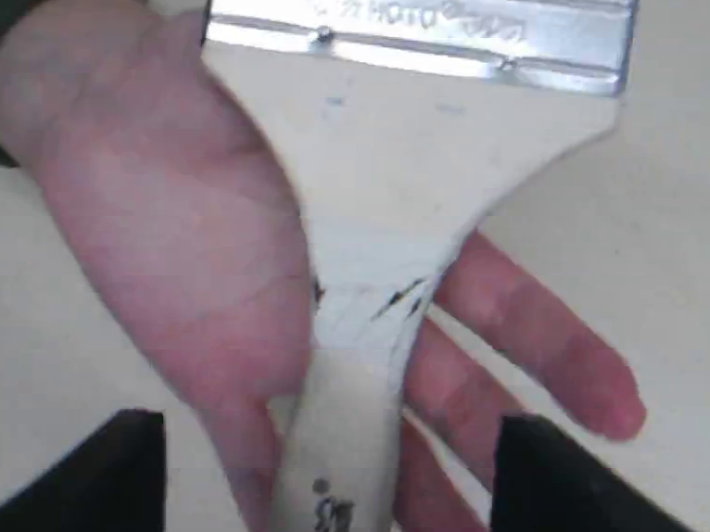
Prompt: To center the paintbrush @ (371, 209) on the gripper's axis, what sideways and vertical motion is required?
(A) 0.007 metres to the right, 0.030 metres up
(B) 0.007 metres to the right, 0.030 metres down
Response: A

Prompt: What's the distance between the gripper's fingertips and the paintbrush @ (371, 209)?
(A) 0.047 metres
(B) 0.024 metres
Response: A

